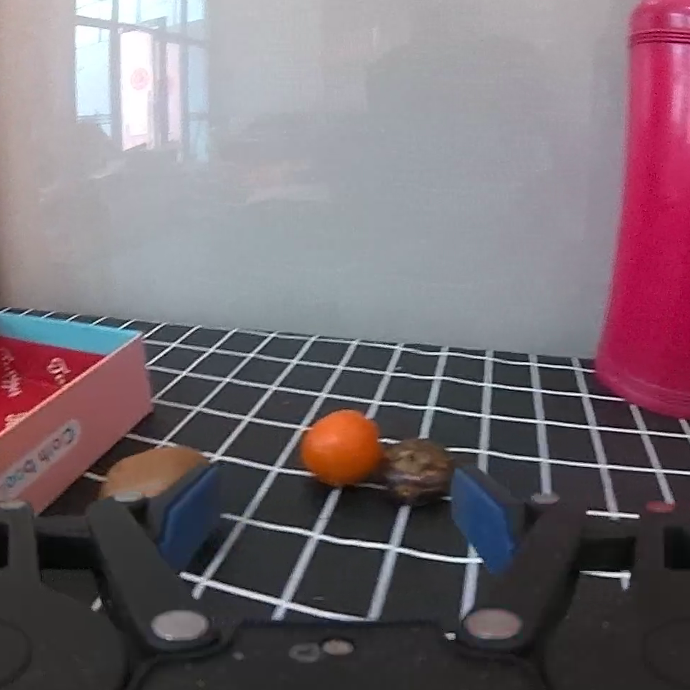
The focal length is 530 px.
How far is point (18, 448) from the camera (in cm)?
23.5
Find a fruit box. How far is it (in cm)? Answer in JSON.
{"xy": [56, 398], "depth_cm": 26.2}
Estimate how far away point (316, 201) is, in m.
0.489
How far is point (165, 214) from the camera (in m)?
0.532
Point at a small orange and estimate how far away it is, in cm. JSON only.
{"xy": [341, 449], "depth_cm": 27.7}
